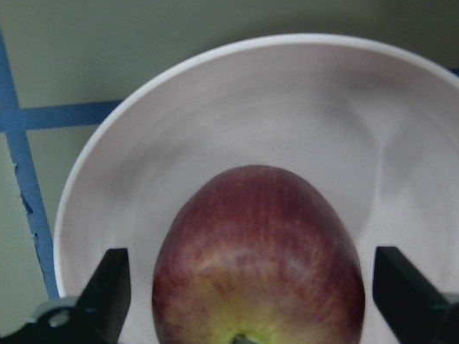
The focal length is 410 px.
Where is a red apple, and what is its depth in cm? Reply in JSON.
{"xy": [259, 289], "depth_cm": 12.0}
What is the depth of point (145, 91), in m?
0.153
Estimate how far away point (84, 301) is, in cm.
11.0
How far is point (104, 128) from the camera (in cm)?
15.8
